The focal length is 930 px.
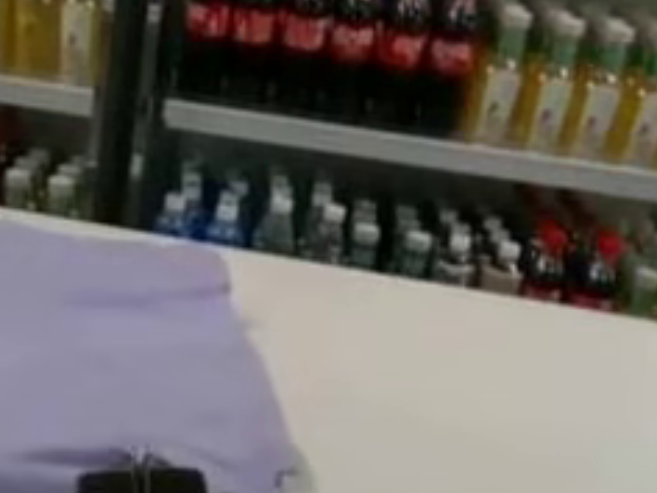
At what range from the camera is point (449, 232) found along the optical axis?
156.1cm

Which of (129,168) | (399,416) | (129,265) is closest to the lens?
(399,416)

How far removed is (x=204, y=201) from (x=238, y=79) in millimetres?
242

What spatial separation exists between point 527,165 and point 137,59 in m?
0.587

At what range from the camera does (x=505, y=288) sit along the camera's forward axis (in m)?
1.504

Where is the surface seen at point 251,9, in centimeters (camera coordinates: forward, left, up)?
(138.4, 11.9, 34.2)

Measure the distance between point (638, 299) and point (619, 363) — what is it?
988 mm

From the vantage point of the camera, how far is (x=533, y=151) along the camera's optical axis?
1449 mm

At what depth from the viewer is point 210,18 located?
1.375 meters

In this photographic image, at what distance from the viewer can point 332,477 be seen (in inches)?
15.45

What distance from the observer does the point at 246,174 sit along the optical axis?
1.637 m

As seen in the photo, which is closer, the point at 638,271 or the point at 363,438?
the point at 363,438

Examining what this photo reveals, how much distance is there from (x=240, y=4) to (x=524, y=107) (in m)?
0.441

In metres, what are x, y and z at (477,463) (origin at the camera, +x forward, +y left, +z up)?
(0.429, -0.066, -0.099)

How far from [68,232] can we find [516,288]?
3.373 feet

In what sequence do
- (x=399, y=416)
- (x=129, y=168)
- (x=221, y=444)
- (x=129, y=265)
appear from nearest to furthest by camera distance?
1. (x=221, y=444)
2. (x=399, y=416)
3. (x=129, y=265)
4. (x=129, y=168)

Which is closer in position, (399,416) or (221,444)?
(221,444)

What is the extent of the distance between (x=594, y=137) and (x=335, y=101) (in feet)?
1.247

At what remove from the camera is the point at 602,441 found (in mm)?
477

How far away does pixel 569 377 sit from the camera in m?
0.540

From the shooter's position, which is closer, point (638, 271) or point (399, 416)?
point (399, 416)

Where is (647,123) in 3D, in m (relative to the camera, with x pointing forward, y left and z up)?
(1.457, -0.447, 0.171)

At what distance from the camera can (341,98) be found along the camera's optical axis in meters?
1.436
